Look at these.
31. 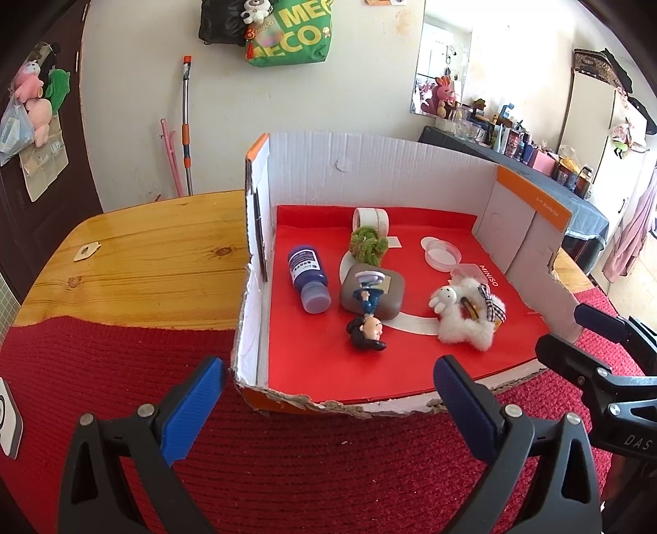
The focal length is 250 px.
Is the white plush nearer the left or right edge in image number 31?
Right.

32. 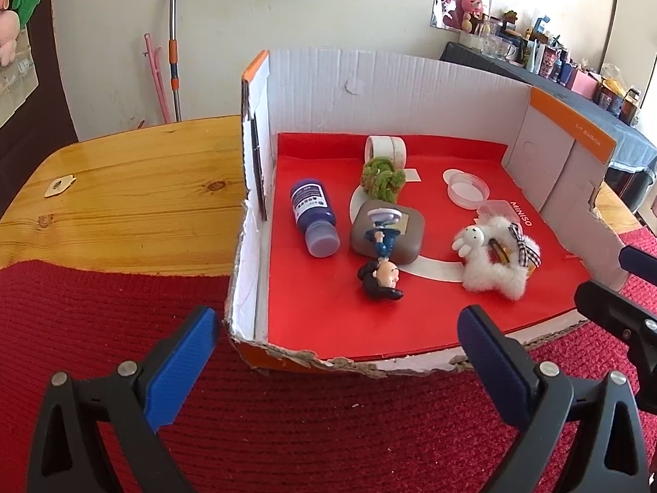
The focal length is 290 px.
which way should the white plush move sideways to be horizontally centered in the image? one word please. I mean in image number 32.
Left.

